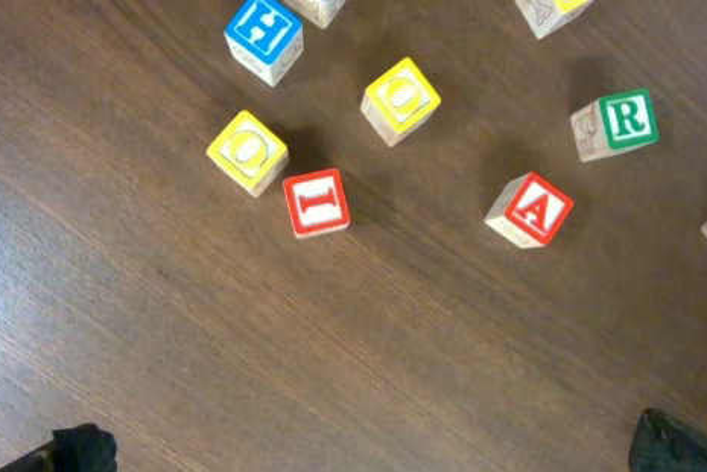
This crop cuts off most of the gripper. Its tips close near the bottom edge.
Relative to the jaws, the side-to-side position of the cube at (399, 104) is 22mm right.
